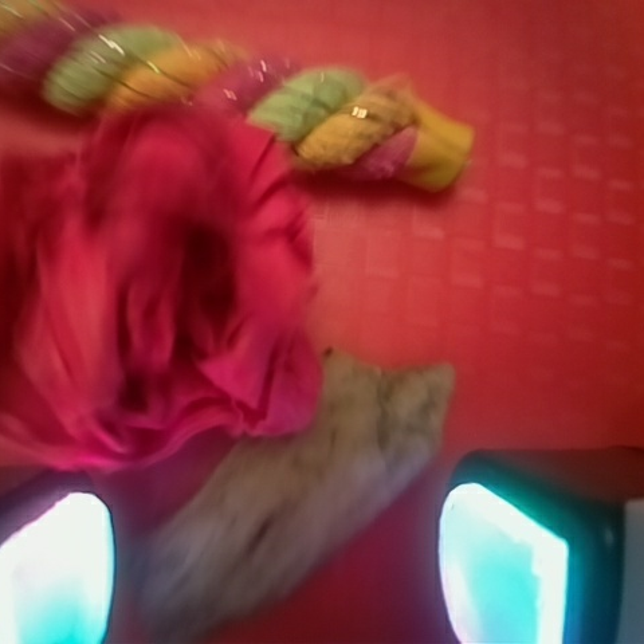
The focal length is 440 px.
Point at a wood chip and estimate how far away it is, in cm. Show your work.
Location: (286, 490)
Edges: (243, 441), (342, 544)
Span in the image = sqrt((342 - 243)^2 + (544 - 441)^2) = 143 px
Actual span ≈ 2.3 cm
Depth = focal length * actual span / span in the image = 440 * 2.3 / 143 = 7.1 cm
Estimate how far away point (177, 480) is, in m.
0.078
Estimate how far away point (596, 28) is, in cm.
8.3
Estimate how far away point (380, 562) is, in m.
0.079
